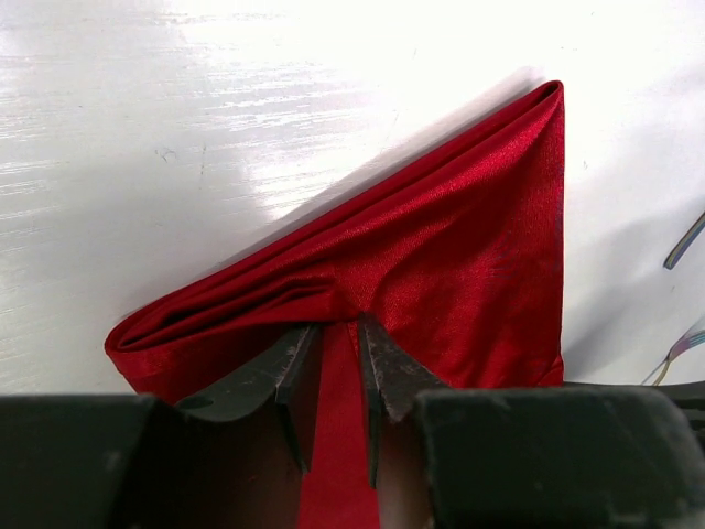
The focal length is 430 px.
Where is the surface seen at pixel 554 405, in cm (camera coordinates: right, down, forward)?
(1.7, 1.2, 3.7)

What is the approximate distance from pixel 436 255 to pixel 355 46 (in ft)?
0.265

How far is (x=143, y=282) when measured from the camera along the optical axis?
12.0 cm

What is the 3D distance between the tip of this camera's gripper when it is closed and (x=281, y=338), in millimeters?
25

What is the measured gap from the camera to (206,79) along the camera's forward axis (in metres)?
0.105

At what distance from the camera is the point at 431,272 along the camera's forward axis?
171 millimetres

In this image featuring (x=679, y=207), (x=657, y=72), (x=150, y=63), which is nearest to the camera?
(x=150, y=63)

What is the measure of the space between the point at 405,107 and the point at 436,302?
0.268 ft

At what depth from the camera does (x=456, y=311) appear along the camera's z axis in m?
0.191

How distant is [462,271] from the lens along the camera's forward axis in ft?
0.594

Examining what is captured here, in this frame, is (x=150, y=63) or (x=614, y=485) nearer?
(x=614, y=485)

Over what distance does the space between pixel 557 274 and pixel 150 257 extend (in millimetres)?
182

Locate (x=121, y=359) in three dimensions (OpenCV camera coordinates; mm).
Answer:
(-67, 26, 123)

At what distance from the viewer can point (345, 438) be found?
181 mm

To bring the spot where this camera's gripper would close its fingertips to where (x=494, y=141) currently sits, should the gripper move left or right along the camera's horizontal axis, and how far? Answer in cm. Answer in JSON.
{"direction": "right", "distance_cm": 5.5}

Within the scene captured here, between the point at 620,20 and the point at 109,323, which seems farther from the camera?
the point at 620,20

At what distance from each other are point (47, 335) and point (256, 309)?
2.20 inches

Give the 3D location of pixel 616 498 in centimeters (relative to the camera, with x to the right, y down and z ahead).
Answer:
(1.8, 1.6, 3.0)

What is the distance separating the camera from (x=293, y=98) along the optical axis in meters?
0.117

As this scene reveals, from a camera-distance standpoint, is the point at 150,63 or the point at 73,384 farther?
the point at 73,384

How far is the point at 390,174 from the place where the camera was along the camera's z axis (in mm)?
145

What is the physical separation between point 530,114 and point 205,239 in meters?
0.121

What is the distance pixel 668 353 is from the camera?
36.7 cm

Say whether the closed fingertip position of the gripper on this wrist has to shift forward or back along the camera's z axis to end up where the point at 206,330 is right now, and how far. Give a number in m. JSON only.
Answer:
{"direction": "back", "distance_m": 0.019}

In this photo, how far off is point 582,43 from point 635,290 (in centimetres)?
18.4

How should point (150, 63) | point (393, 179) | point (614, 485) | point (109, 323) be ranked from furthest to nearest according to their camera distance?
point (393, 179) → point (109, 323) → point (150, 63) → point (614, 485)

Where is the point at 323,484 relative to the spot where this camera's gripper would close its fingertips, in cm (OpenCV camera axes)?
(-0.8, 7.7, 3.8)
